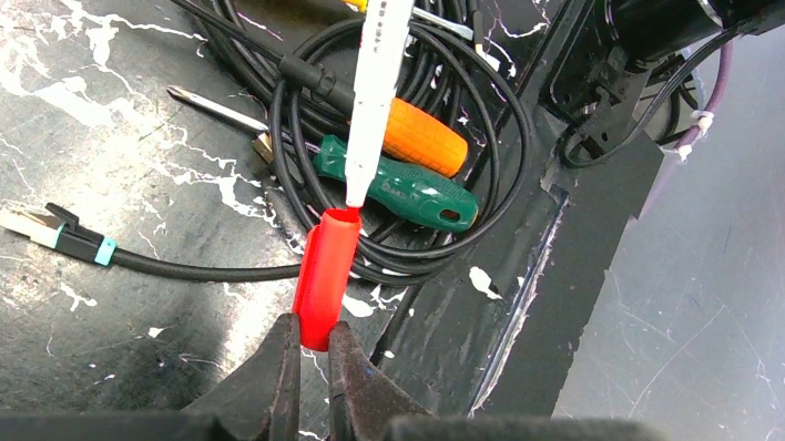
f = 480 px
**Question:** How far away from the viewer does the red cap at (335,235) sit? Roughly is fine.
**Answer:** About 13 cm.

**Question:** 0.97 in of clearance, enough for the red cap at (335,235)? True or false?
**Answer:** True.

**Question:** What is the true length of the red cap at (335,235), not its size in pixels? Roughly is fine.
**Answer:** 4 cm.

